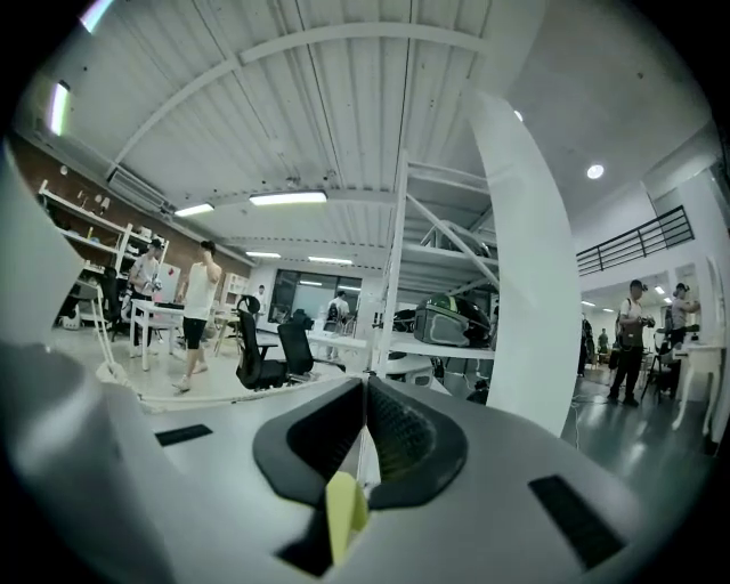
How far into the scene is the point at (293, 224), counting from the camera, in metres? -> The depth is 3.499 m.
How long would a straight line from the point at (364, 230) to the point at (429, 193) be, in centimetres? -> They're about 276.8 cm apart.
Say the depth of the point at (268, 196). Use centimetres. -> Somewhere near 198.2 cm.
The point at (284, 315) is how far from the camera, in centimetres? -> Roughly 495.9 cm.
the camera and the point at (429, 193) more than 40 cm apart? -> yes
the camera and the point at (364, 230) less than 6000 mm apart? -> yes
